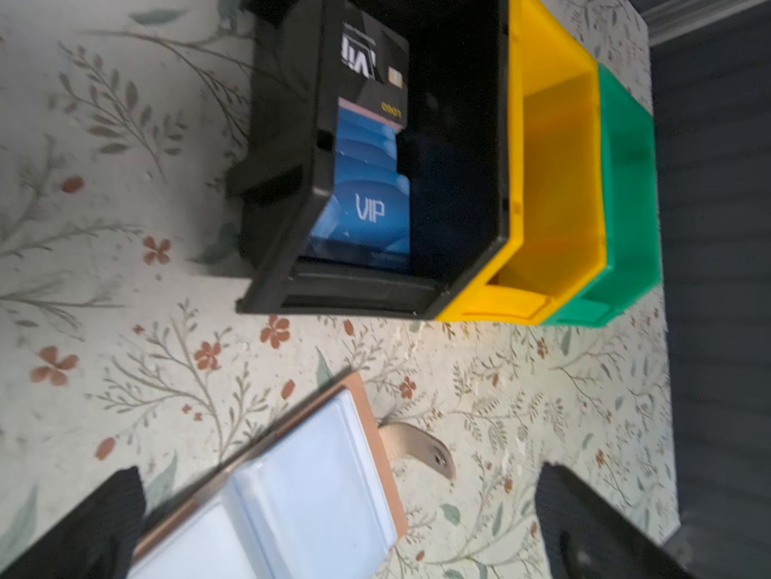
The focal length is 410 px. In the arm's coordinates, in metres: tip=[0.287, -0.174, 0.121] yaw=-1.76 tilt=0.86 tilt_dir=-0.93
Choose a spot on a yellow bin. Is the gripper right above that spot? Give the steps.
Yellow bin: at (554, 255)
Where the gripper would land: (182, 410)
Gap right in the image ≈ 0.244 m
Gap up in the image ≈ 0.076 m
Image right, in the arm's axes = (cos(yaw), sin(yaw)) = (cos(-1.76), sin(-1.76)) = (-0.188, -0.982)
Image up, in the arm's axes = (-sin(yaw), cos(yaw)) = (0.982, -0.188)
Move = gap right · image right + gap up · image up = 0.244 · (-0.188, -0.982) + 0.076 · (0.982, -0.188) = (0.029, -0.254) m
Target = tip + move = (0.287, -0.174) + (0.029, -0.254) = (0.316, -0.428) m
Distance to move = √(0.029² + (-0.254)²) = 0.256 m
Lined up (within 0.02 m)? 0.256 ≥ 0.02, so no
